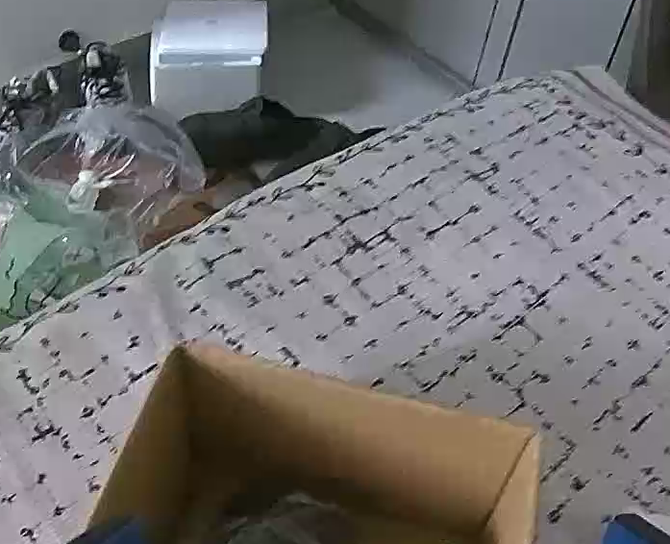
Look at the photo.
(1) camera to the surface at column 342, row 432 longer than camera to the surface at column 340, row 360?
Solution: No
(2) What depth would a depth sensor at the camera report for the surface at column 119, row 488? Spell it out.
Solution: Twenty-five centimetres
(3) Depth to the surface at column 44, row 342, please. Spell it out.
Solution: Thirty-seven centimetres
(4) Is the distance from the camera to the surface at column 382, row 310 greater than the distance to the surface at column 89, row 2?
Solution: No
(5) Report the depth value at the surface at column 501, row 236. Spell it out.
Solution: Forty-six centimetres
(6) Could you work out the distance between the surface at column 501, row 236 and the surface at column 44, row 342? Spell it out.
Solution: Twenty-nine centimetres
